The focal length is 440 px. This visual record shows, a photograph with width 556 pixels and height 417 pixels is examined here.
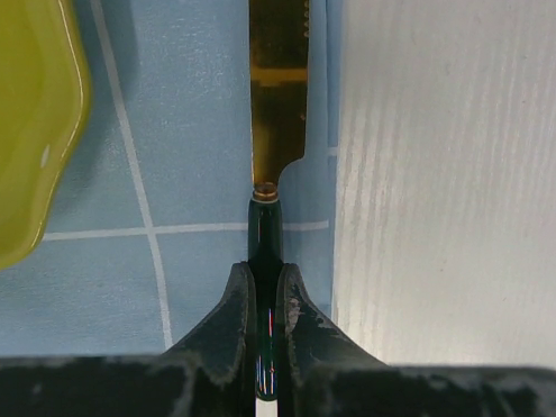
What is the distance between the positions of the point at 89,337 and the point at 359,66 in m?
0.144

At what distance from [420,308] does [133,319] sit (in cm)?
11.4

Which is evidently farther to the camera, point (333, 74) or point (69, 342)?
point (69, 342)

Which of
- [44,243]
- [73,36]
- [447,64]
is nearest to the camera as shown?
[73,36]

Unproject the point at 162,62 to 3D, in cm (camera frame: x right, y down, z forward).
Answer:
(-3.4, -4.2, 12.8)

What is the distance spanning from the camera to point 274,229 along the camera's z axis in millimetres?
138

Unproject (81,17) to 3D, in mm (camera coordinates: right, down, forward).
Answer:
(-55, -53, 121)

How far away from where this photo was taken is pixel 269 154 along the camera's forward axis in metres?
0.127

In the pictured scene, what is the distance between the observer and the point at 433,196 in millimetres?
150

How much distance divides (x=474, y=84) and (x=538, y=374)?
0.387 ft

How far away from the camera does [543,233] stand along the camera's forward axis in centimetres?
15.7

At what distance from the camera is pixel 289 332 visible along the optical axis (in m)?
0.090

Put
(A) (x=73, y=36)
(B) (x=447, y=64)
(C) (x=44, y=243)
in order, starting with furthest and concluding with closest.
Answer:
1. (C) (x=44, y=243)
2. (B) (x=447, y=64)
3. (A) (x=73, y=36)

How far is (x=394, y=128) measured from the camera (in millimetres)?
139

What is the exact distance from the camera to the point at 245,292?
0.114m

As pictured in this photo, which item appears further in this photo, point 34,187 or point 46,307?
point 46,307

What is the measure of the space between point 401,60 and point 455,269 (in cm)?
8.1

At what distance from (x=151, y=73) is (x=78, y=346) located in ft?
0.378

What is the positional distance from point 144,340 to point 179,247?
0.152ft

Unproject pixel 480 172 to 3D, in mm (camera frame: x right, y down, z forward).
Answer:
(67, -12, 146)

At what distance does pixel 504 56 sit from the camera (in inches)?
5.06

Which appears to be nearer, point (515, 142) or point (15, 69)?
point (15, 69)

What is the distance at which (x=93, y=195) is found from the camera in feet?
0.482
